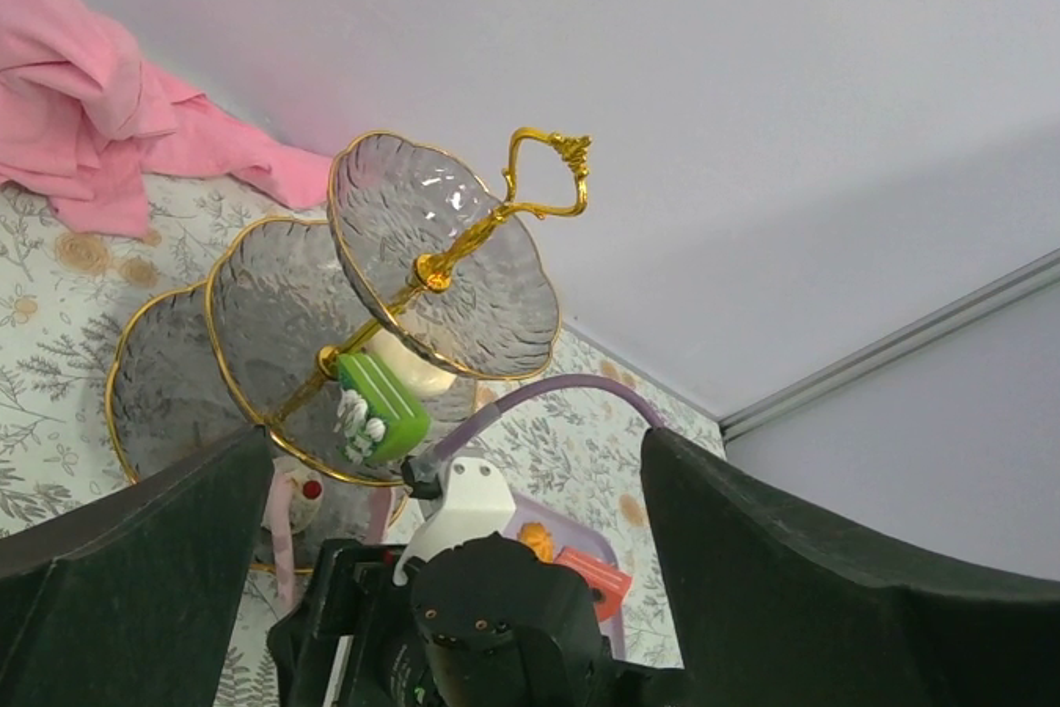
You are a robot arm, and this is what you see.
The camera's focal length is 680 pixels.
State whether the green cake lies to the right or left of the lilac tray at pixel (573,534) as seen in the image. left
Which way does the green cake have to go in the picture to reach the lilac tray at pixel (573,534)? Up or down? down
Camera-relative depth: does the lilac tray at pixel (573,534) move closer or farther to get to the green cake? closer
